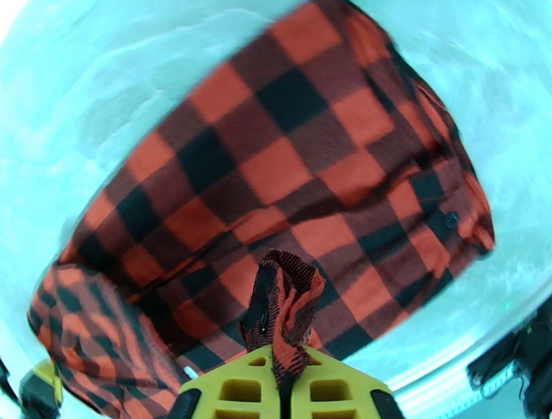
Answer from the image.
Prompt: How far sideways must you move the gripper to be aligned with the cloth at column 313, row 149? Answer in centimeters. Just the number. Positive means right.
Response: 1.8

